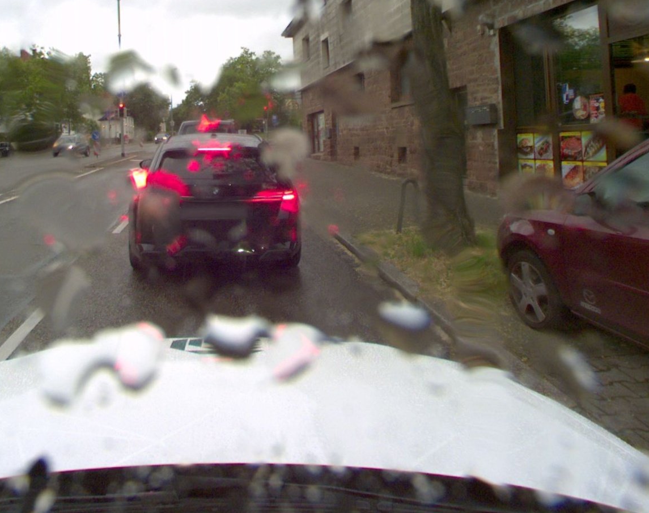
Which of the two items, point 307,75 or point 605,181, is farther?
point 307,75

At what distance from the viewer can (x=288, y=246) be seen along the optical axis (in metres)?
5.54

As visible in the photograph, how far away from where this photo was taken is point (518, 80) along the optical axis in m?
10.1

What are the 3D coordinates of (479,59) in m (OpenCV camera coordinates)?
(2.87, -3.70, 10.72)

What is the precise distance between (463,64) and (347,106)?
8200 millimetres

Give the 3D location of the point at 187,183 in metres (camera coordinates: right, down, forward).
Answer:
(-1.36, -0.68, 5.26)

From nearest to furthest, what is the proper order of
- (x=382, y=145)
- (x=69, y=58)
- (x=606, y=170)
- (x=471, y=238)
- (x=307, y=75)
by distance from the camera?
(x=606, y=170) → (x=471, y=238) → (x=382, y=145) → (x=307, y=75) → (x=69, y=58)

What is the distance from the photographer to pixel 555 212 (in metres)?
3.90

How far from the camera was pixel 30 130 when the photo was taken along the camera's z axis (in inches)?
2009

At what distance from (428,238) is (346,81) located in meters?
14.1

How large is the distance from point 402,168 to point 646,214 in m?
11.5

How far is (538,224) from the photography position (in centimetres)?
413

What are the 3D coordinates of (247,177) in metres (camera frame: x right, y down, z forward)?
(-0.78, -0.76, 5.45)

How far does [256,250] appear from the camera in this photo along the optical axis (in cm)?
551

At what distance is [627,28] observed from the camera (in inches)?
304

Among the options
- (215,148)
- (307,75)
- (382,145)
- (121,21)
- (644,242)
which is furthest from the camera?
(121,21)

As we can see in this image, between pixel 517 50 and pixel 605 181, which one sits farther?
pixel 517 50

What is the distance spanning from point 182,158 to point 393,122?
11.0m

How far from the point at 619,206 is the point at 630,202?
3.0 inches

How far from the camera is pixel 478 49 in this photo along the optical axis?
10.7 m

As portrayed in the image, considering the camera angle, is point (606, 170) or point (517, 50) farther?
point (517, 50)

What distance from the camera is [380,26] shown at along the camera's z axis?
14.6 m

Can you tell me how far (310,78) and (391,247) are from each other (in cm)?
1792
